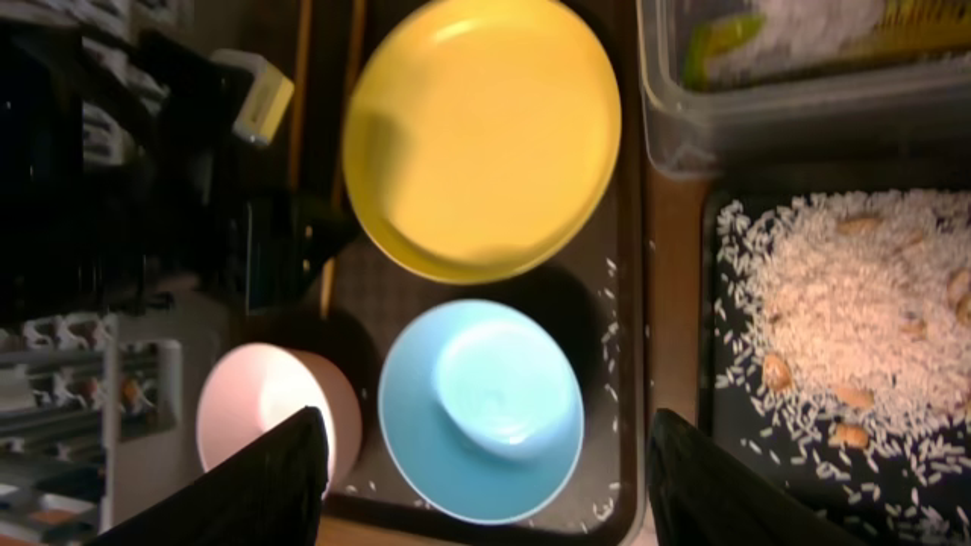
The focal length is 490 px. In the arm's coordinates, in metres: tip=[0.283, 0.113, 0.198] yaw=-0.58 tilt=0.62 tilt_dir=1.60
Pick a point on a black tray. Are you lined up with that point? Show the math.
Black tray: at (578, 296)
Where the gripper would land if lowered vertically: (616, 354)
Gap right in the image ~ -0.022 m
Gap up in the image ~ 0.033 m
Image right, in the arm's axes = (cos(yaw), sin(yaw)) = (cos(-0.58), sin(-0.58)) = (0.836, -0.548)
Image up, in the arm's axes = (-sin(yaw), cos(yaw)) = (0.548, 0.836)
Move = gap right * image right + gap up * image up = -0.022 * (0.836, -0.548) + 0.033 * (0.548, 0.836) = (0.000, 0.040) m
New position = tip + move = (0.283, 0.113) + (0.000, 0.040) = (0.283, 0.153) m
Length of the move = sqrt(0.000**2 + 0.040**2) = 0.040 m
Lined up (within 0.02 m)? 0.040 >= 0.02, so no
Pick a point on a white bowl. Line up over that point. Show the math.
White bowl: at (267, 379)
Where the gripper would land if lowered vertically: (616, 354)
Gap right in the image ~ -0.242 m
Gap up in the image ~ -0.027 m
Image right, in the arm's axes = (cos(yaw), sin(yaw)) = (cos(-0.58), sin(-0.58)) = (0.836, -0.548)
Image up, in the arm's axes = (-sin(yaw), cos(yaw)) = (0.548, 0.836)
Move = gap right * image right + gap up * image up = -0.242 * (0.836, -0.548) + (-0.027) * (0.548, 0.836) = (-0.217, 0.110) m
New position = tip + move = (0.283, 0.113) + (-0.217, 0.110) = (0.066, 0.223) m
Length of the move = sqrt((-0.217)**2 + 0.110**2) = 0.243 m
Lined up already (within 0.02 m)? 0.243 >= 0.02, so no
